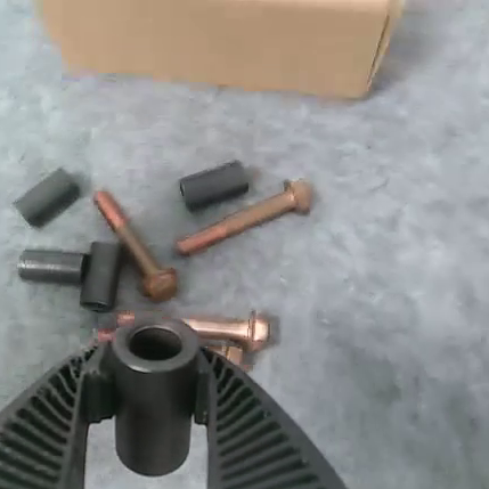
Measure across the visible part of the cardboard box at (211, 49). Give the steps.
Physical size ≈ 18.6 cm
Endpoints: (59, 49), (385, 49)
Size in pixels = 385 − 59 = 326 px
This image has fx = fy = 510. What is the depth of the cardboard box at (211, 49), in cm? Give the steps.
Depth = focal length × physical size ÷ size in pixels = 510 × 18.6 ÷ 326 = 29.1 cm
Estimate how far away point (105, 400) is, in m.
0.121
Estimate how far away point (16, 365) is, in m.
0.261
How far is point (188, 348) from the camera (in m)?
0.120
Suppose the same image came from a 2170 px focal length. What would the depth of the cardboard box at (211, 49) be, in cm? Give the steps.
Depth = focal length × physical size ÷ size in pixels = 2170 × 18.6 ÷ 326 = 123.8 cm
